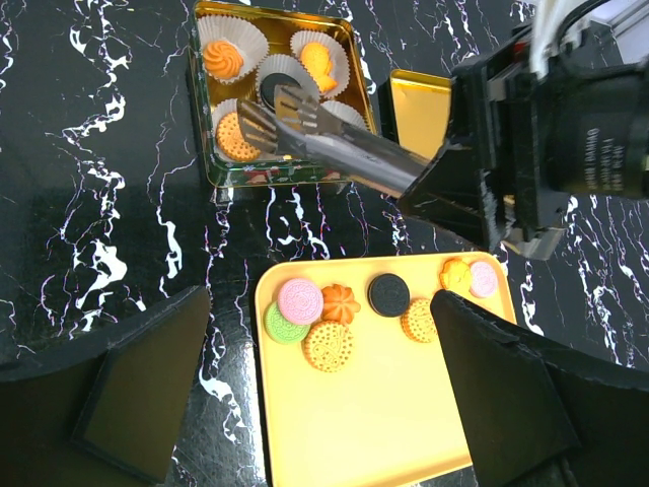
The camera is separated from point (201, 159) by 387 millimetres.
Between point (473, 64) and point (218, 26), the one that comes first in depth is point (473, 64).
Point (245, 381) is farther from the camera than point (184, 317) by 230 millimetres.
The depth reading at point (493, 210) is 208 millimetres.
